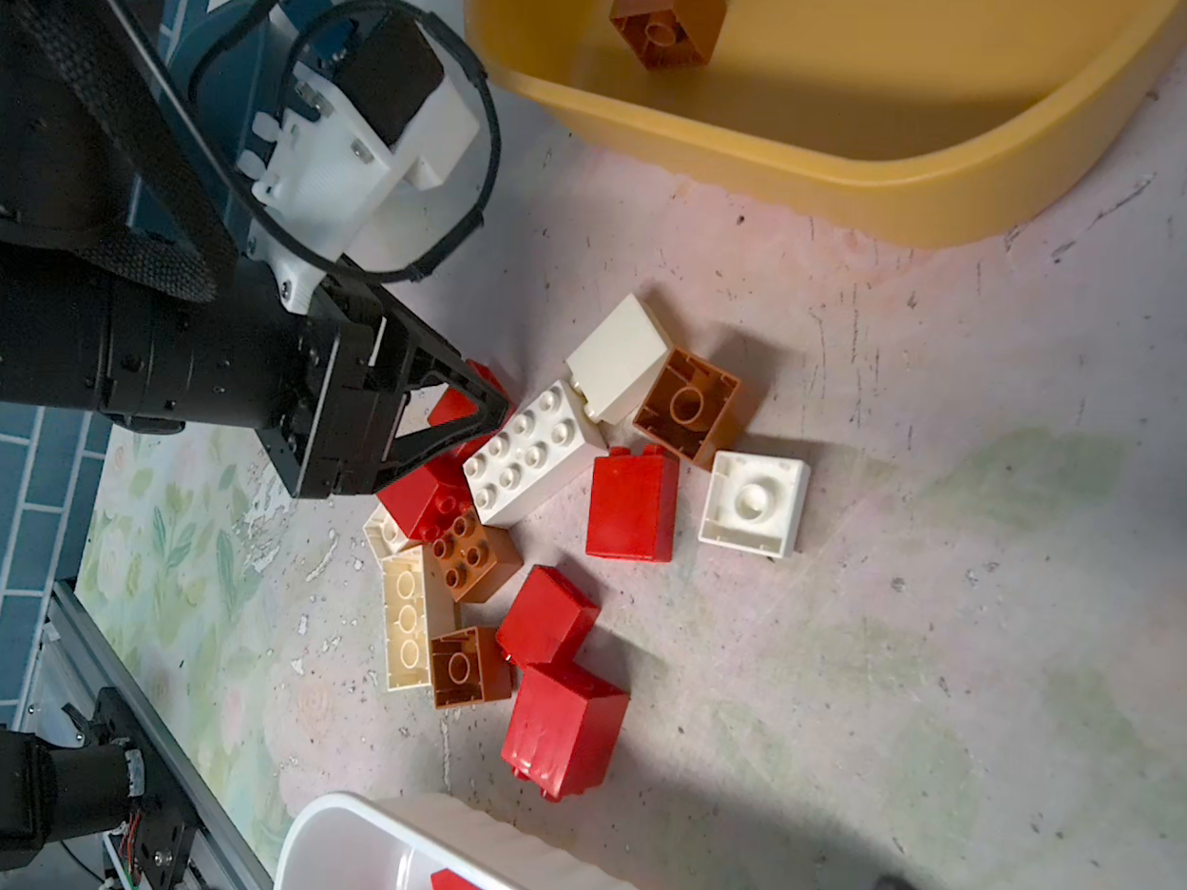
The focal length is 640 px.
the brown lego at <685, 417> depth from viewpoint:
9.7 inches
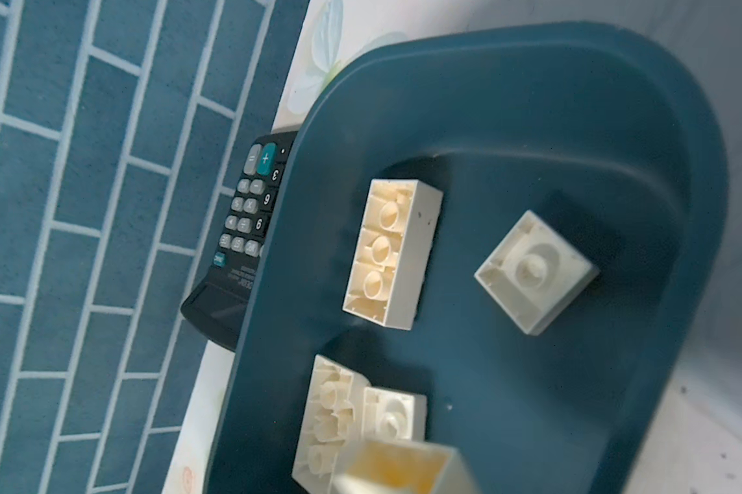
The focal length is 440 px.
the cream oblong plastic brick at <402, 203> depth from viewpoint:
8.1 inches
